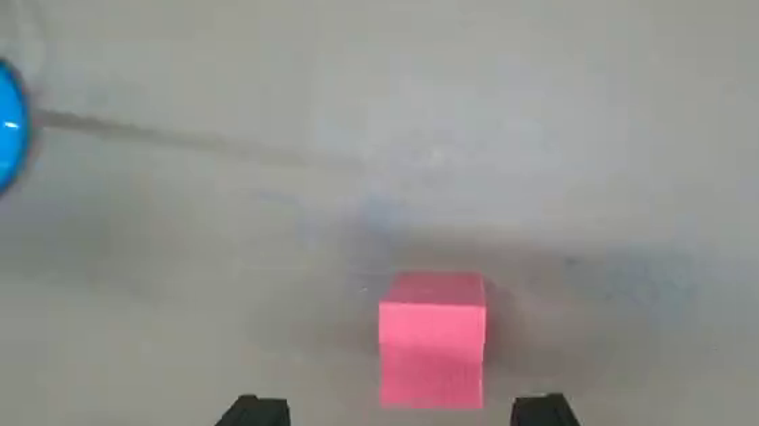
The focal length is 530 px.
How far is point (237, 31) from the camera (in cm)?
40.8
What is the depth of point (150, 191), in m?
0.423
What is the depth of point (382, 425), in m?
0.432
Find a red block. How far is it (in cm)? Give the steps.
Pixel: (434, 310)
Edges: (379, 340), (485, 340)
Apparent span = 485 - 379 = 106 px
Real span ~ 6.0 cm
Distance = focal length * real span / apparent span = 530 * 6.0 / 106 = 30.0 cm
